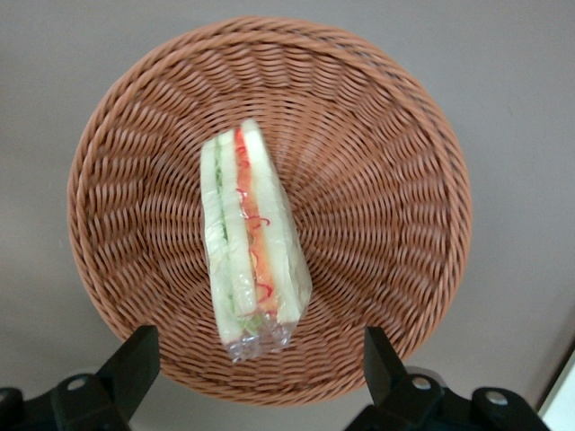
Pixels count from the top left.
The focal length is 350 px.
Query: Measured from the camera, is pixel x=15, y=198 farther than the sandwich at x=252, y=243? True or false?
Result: True.
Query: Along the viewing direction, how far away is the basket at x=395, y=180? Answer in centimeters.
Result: 28 centimeters.
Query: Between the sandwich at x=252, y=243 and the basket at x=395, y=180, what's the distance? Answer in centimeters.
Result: 14 centimeters.
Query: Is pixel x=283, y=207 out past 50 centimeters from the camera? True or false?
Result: False.
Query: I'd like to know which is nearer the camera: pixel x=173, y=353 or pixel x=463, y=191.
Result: Pixel x=463, y=191.
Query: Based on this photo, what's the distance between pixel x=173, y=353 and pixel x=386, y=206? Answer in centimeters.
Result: 22 centimeters.
